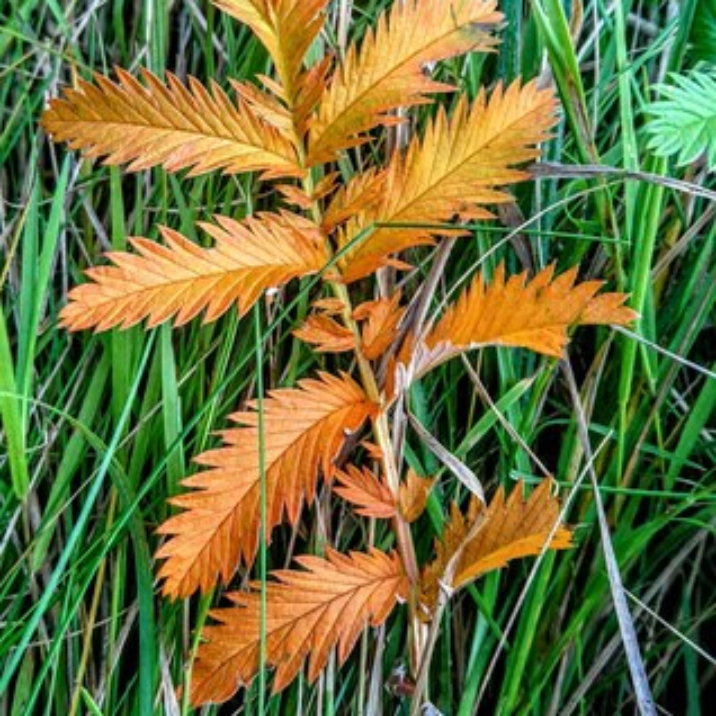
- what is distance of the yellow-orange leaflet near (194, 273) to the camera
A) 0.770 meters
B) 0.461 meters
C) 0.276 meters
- C
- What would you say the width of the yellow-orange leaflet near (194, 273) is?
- 0.013 meters
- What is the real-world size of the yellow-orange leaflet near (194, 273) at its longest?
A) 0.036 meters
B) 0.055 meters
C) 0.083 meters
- A
